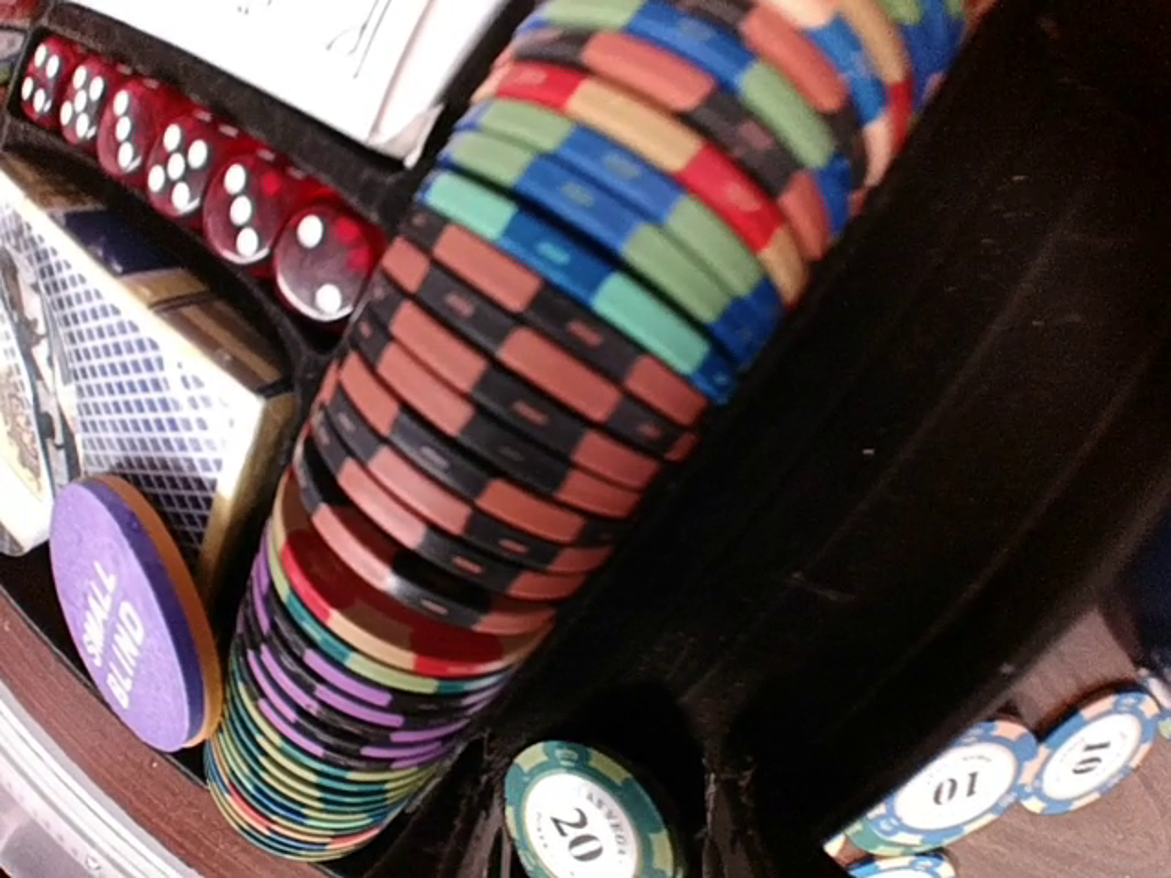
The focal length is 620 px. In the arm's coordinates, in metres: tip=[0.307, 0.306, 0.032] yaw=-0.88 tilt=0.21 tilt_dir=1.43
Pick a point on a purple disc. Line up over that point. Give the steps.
Purple disc: pixel (128, 621)
Spot straight below the gripper: (607, 753)
Offset right in the picture ≈ -0.068 m
Offset up in the picture ≈ 0.033 m
Picture right, in the arm's axes = (cos(yaw), sin(yaw)) = (cos(-0.88), sin(-0.88)) = (0.637, -0.771)
Picture up, in the arm's axes = (-sin(yaw), cos(yaw)) = (0.771, 0.637)
Move = offset right * picture right + offset up * picture up = -0.068 * (0.637, -0.771) + 0.033 * (0.771, 0.637) = (-0.018, 0.073) m
New position = tip + move = (0.307, 0.306) + (-0.018, 0.073) = (0.289, 0.379) m
Distance to move = sqrt((-0.018)^2 + 0.073^2) = 0.075 m
Lined up to begin with (within 0.02 m)? 0.075 >= 0.02, so no
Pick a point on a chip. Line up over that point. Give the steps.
Chip: pixel (1091, 750)
Spot straight below the gripper: (607, 753)
Offset right in the picture ≈ 0.112 m
Offset up in the picture ≈ -0.023 m
Picture right, in the arm's axes = (cos(yaw), sin(yaw)) = (cos(-0.88), sin(-0.88)) = (0.637, -0.771)
Picture up, in the arm's axes = (-sin(yaw), cos(yaw)) = (0.771, 0.637)
Move = offset right * picture right + offset up * picture up = 0.112 * (0.637, -0.771) + (-0.023) * (0.771, 0.637) = (0.054, -0.101) m
New position = tip + move = (0.307, 0.306) + (0.054, -0.101) = (0.361, 0.205) m
Distance to move = sqrt(0.054^2 + (-0.101)^2) = 0.115 m
Lined up to begin with (within 0.02 m)? 0.115 >= 0.02, so no
